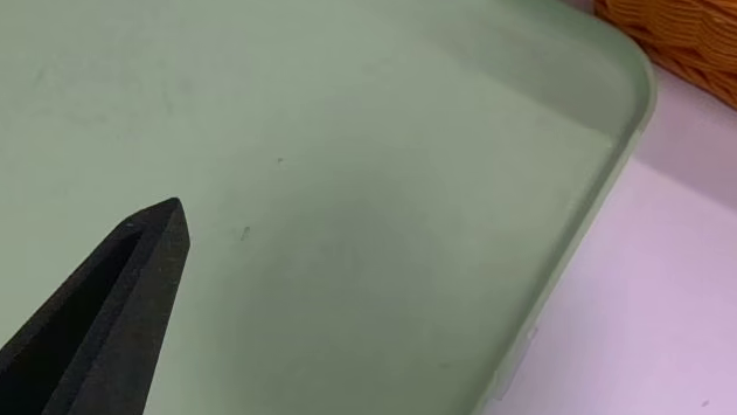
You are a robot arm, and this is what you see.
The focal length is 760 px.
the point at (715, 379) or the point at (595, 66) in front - The point at (715, 379)
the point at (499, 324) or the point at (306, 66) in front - The point at (499, 324)
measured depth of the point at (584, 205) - 28.4 centimeters
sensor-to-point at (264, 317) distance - 26.9 centimeters
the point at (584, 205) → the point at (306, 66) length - 12.6 centimeters
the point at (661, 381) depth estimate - 25.7 centimeters
